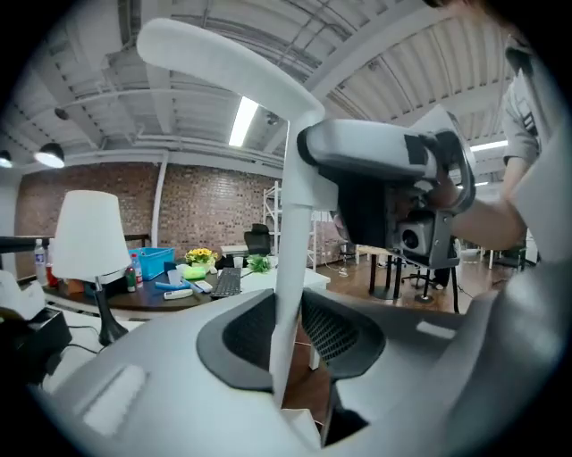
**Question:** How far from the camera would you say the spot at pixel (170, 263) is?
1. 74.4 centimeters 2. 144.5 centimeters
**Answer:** 1. 74.4 centimeters

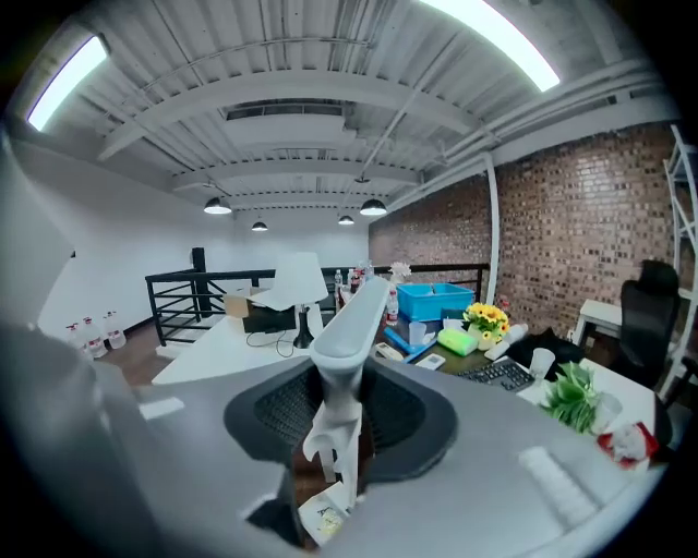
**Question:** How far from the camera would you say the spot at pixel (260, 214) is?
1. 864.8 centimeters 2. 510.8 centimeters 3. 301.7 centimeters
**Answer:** 2. 510.8 centimeters

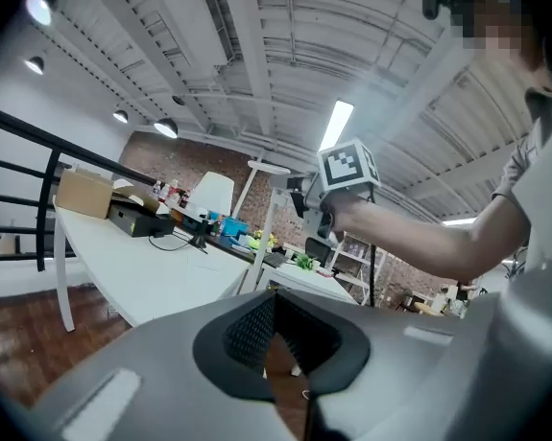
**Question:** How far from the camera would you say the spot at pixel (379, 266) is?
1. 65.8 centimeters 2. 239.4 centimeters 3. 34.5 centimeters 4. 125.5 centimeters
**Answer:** 2. 239.4 centimeters

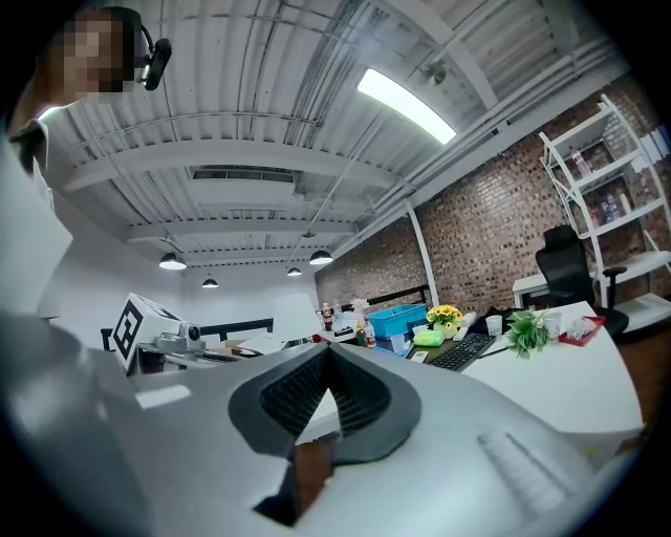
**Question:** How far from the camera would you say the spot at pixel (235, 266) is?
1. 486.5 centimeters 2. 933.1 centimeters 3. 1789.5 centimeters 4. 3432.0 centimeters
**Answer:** 1. 486.5 centimeters

